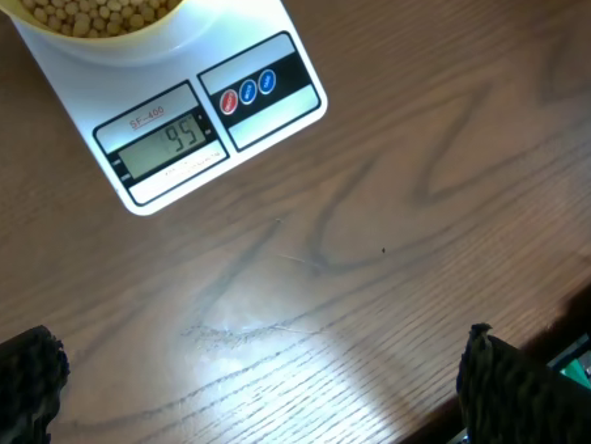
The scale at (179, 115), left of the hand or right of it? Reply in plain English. Easy: left.
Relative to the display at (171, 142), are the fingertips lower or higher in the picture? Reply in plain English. In the picture, the fingertips appear lower than the display at (171, 142).
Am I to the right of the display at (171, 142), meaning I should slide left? Yes
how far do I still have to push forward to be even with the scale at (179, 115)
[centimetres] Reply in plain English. 19.5 cm in the pointing direction.
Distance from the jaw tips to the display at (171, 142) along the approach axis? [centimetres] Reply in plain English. The display at (171, 142) is 19.0 cm ahead.
